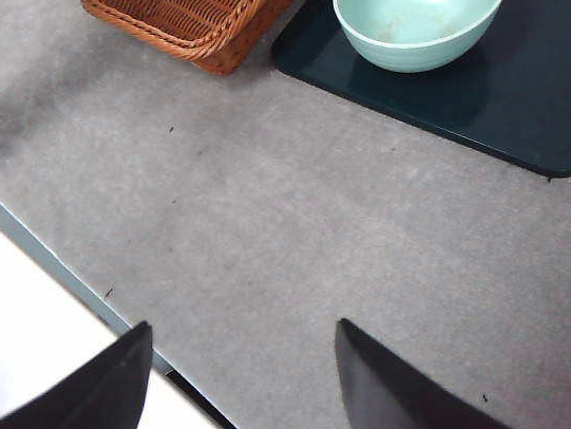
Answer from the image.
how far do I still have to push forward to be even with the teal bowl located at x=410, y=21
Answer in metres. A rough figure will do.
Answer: 0.33 metres
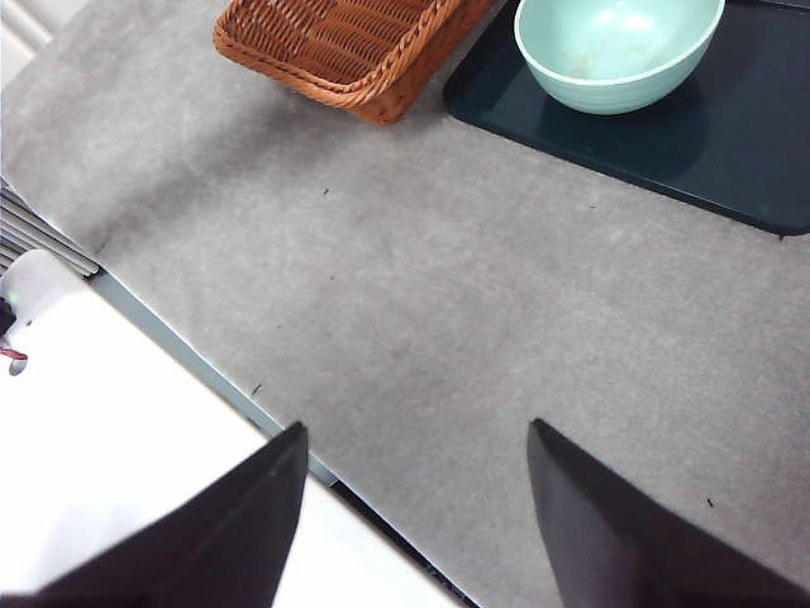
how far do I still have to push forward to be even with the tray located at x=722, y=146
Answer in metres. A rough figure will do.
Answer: 0.25 metres
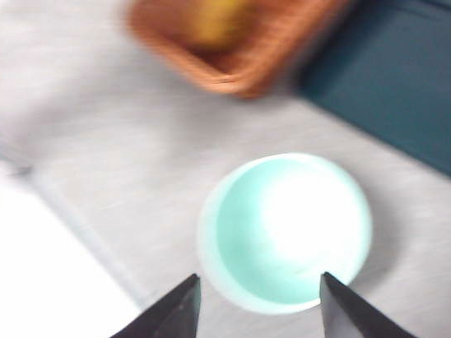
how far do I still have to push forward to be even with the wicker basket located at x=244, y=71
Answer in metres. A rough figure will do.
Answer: 0.24 metres
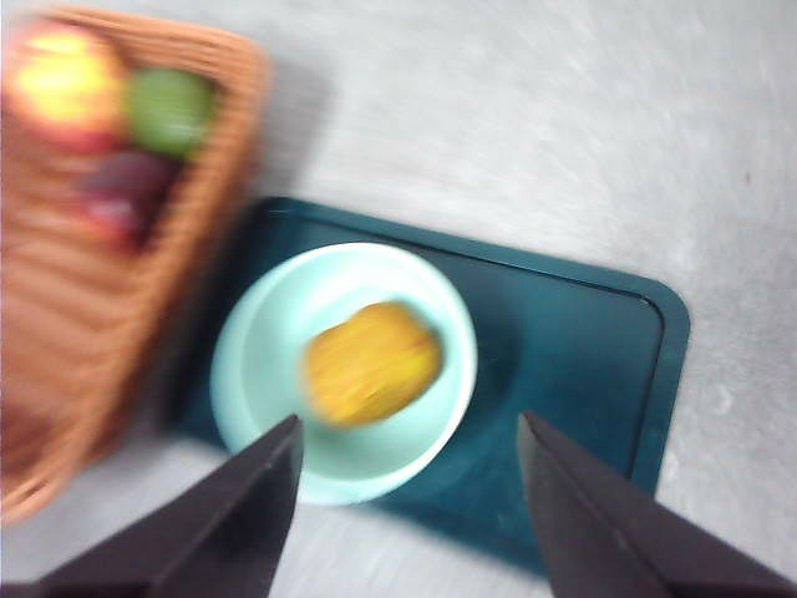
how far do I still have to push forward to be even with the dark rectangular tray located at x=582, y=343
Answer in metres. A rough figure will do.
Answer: 0.16 metres
